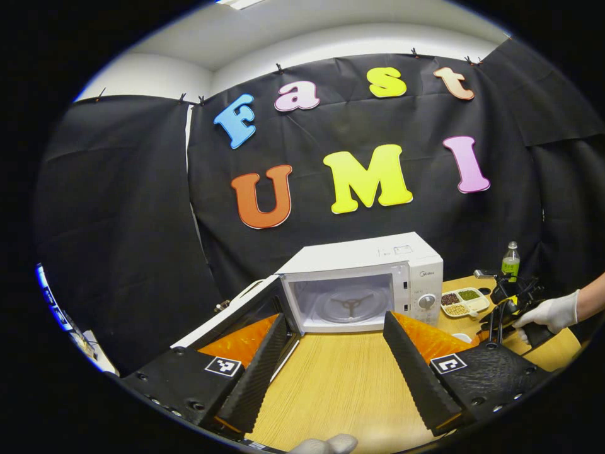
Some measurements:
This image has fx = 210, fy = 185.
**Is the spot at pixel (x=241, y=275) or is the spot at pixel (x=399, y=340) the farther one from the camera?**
The spot at pixel (x=241, y=275).

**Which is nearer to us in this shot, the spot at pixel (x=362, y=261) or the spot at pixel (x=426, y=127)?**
The spot at pixel (x=362, y=261).

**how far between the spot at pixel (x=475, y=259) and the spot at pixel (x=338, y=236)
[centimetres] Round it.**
61 cm.

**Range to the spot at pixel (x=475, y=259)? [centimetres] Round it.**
60 cm.

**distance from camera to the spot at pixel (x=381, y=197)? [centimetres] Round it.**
72 cm.

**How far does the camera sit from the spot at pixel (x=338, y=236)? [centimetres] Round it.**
78 cm.

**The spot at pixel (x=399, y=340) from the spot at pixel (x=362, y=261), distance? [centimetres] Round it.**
33 cm.

